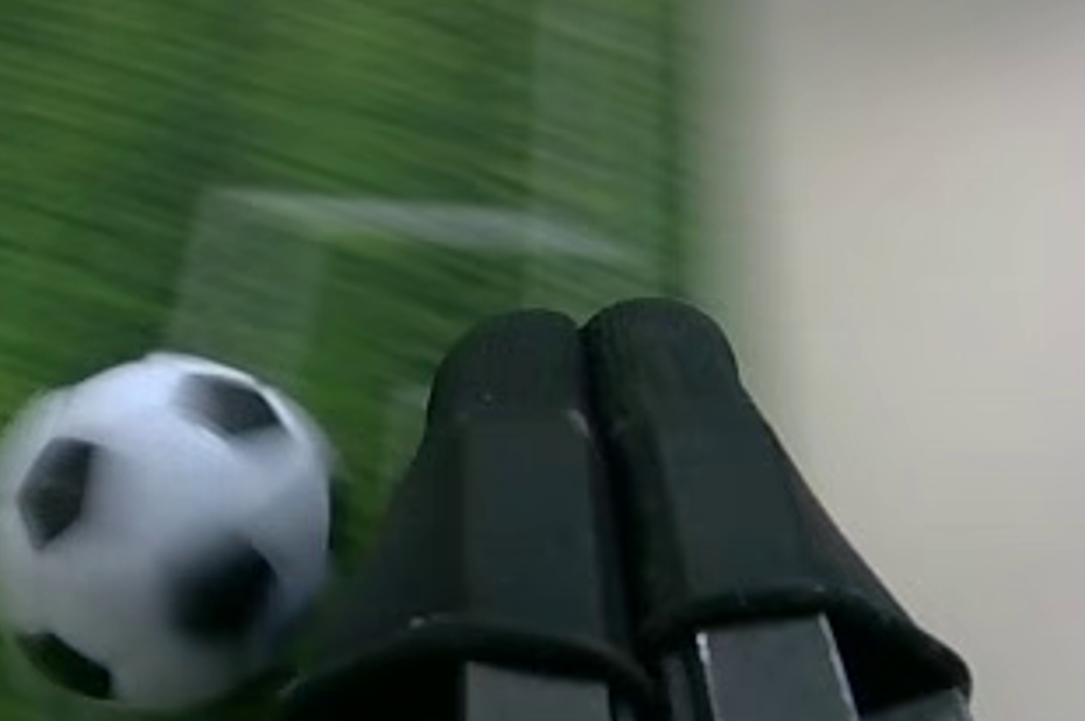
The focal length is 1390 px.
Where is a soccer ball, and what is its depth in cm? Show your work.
Pixel: (152, 526)
Edges: (155, 355), (155, 708)
Size in pixels = 708 - 355 = 353 px
Real size ≈ 2.4 cm
Depth = focal length × real size / size in pixels = 1390 × 2.4 / 353 = 9.5 cm
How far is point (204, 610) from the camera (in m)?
0.09
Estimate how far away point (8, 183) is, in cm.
13.2
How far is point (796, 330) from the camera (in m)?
0.12
